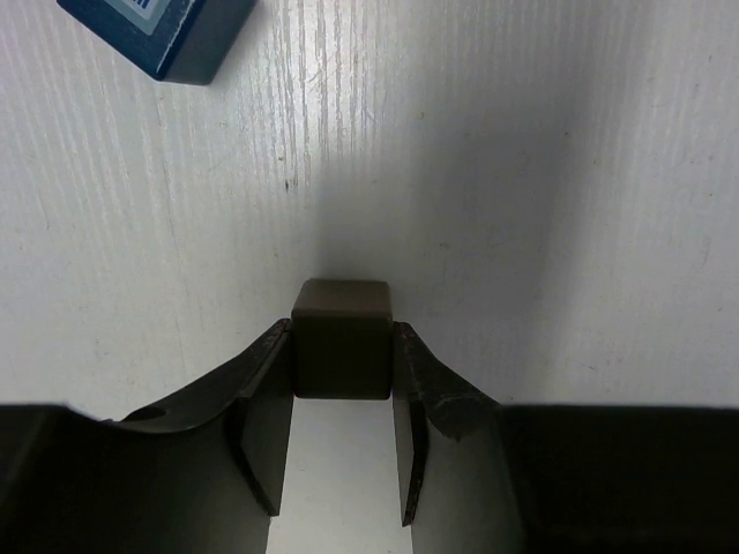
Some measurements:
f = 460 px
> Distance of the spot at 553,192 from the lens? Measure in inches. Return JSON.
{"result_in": 5}
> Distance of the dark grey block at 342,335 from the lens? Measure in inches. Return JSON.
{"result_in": 5}
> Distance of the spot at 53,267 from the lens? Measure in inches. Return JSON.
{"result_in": 6}
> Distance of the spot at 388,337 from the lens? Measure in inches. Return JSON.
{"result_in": 5}
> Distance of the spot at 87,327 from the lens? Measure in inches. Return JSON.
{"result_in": 7}
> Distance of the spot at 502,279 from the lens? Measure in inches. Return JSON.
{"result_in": 6}
